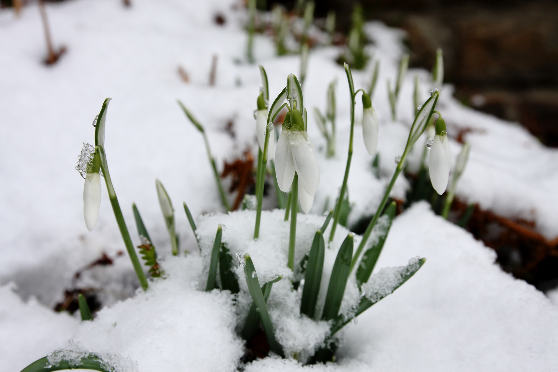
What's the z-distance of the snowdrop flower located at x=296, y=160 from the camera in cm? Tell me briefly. The snowdrop flower located at x=296, y=160 sits about 11.5 cm away.
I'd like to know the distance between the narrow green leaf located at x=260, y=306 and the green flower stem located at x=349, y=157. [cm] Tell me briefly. Looks like 6.1 cm.
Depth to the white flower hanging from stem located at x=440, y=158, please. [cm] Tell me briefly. Maybe 13.0 cm.
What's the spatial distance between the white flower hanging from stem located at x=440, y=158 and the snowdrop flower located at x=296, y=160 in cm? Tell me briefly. Looks like 4.8 cm.
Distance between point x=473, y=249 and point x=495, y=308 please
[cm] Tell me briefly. roughly 3.6 cm
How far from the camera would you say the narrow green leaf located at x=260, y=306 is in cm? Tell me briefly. Its depth is about 14.2 cm.
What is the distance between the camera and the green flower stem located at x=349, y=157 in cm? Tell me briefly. 14.9 cm, roughly.
